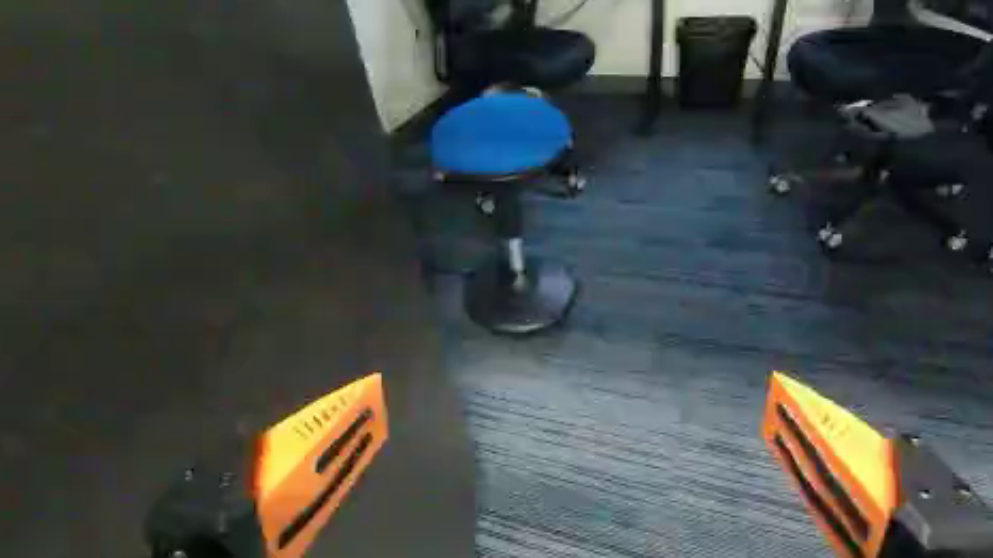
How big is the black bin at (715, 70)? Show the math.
Actual size ≈ 41.7 cm
Edge pixels: (715, 18), (715, 107)
Apparent size = 107 − 18 = 89 px
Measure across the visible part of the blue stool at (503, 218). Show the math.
Actual size ≈ 60.3 cm
Edge pixels: (500, 94), (507, 332)
Apparent size = √((507 − 500)² + (332 − 94)²) = 238 px
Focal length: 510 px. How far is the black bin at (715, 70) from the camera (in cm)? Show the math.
Distance = focal length × actual size / apparent size = 510 × 41.7 / 89 = 239.0 cm
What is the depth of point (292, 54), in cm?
36.6
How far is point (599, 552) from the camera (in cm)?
95.0
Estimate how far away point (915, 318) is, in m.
1.365
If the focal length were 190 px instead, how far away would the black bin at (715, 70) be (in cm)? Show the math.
Distance = focal length × actual size / apparent size = 190 × 41.7 / 89 = 89.0 cm
